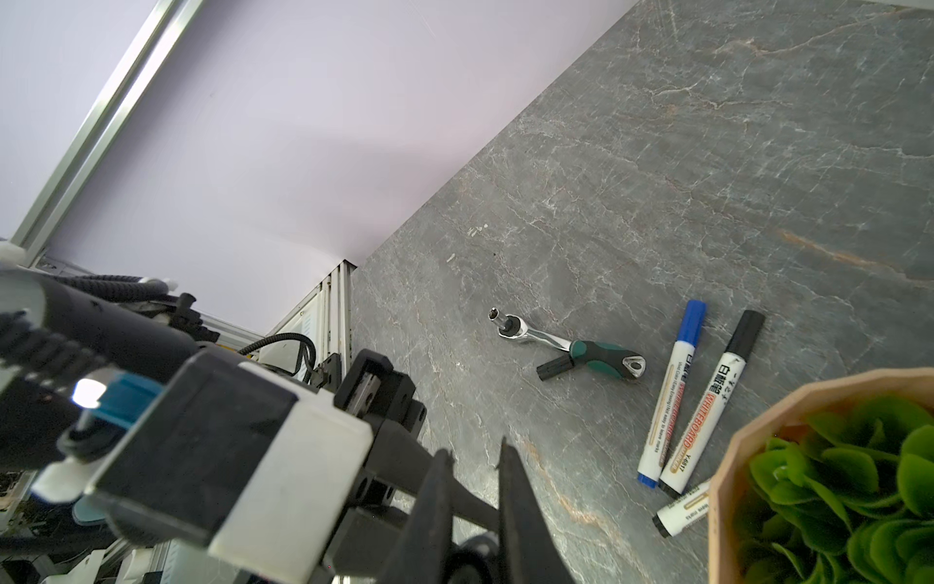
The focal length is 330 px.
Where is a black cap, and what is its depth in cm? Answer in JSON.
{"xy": [741, 343], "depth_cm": 23.5}
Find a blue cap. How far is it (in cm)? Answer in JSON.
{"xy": [689, 333], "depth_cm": 25.8}
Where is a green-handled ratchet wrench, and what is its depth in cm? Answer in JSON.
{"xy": [611, 359], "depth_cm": 27.8}
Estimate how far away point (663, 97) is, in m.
0.387
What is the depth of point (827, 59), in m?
0.295
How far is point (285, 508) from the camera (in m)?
0.070
